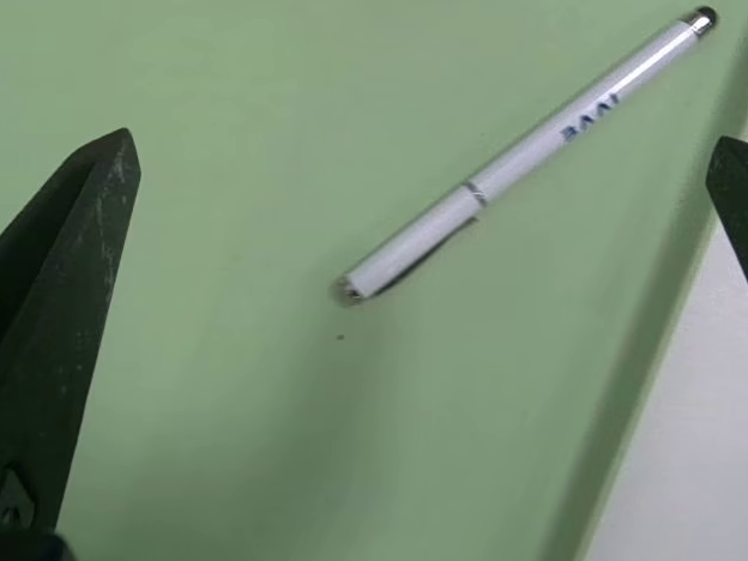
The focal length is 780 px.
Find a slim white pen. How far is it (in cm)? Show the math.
Location: (414, 242)
Endpoints: (344, 298), (711, 8)
Size in the image = √((711 - 344)² + (298 - 8)²) = 468 px
True size ≈ 14.0 cm
Distance from the camera = focal length · true size / size in the image = 780 · 14.0 / 468 = 23.3 cm
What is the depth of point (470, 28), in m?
0.234
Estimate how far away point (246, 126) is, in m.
0.229
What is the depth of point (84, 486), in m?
0.222
